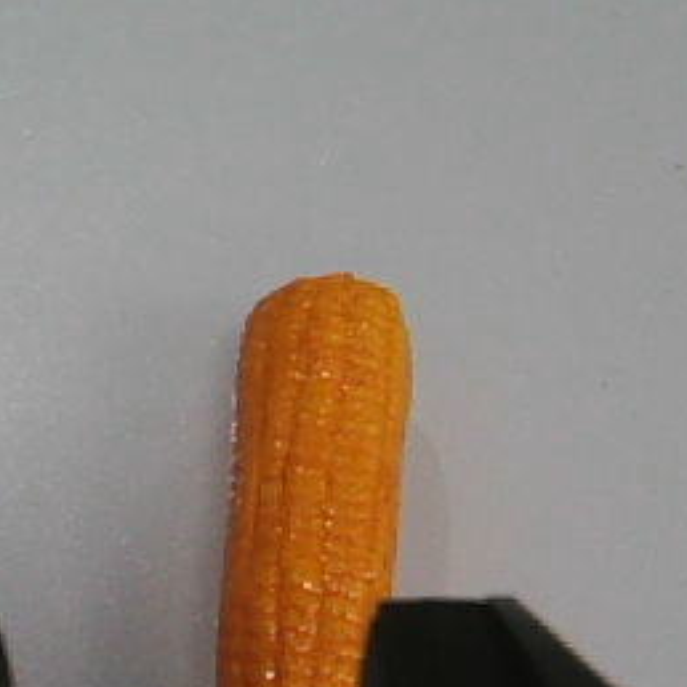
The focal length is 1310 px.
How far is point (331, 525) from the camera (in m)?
0.296
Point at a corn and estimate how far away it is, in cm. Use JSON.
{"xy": [312, 536], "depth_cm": 29.5}
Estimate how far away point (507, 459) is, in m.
0.350
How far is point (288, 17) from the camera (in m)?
0.442
